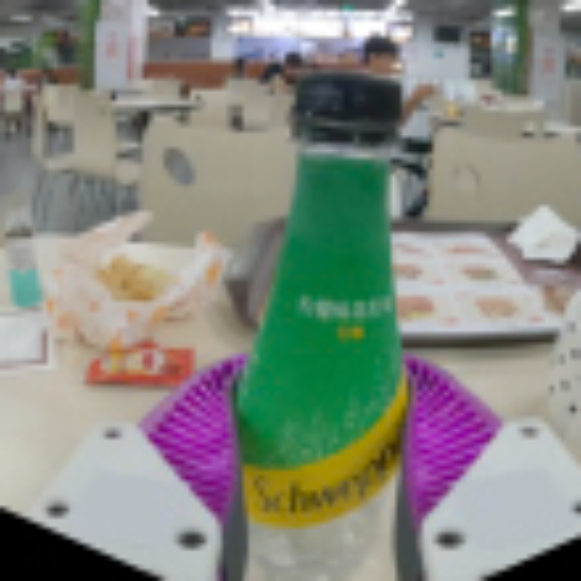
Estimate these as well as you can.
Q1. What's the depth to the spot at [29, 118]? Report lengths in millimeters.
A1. Roughly 5789 mm

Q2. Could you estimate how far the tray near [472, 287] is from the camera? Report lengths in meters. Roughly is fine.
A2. Roughly 0.45 m

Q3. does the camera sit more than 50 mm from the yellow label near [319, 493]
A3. Yes

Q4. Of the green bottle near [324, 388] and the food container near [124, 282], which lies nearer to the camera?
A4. The green bottle

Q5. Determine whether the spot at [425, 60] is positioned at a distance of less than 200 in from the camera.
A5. No

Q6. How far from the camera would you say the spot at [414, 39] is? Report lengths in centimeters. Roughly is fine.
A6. Roughly 636 cm

